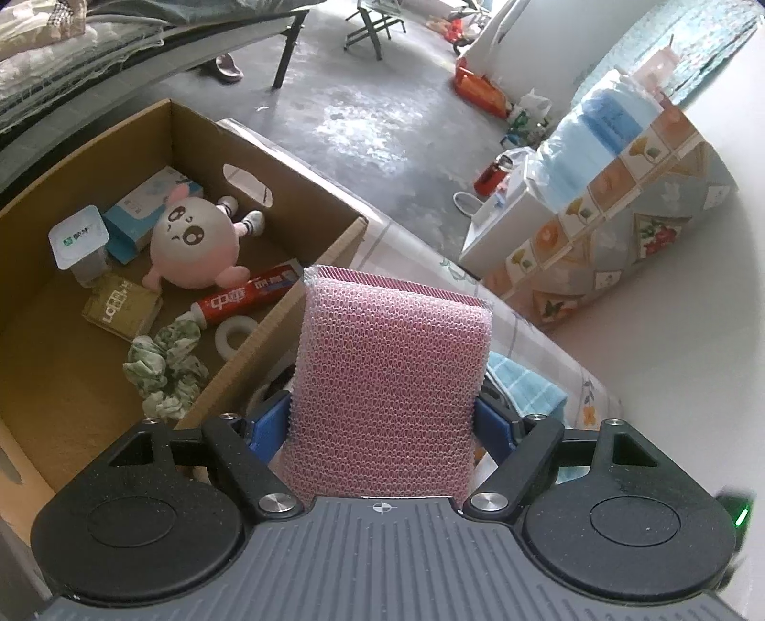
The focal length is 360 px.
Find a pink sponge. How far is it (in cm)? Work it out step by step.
Position in the image: (391, 357)
Edge pixels: (294, 381), (473, 403)
Size in the image = √((473 - 294)² + (403 - 381)²) = 180 px
Actual size ≈ 6.2 cm
Depth = focal length × actual size / size in the image = 360 × 6.2 / 180 = 12.4 cm
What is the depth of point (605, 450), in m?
0.072
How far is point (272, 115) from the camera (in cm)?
108.3
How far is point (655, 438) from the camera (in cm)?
39.1
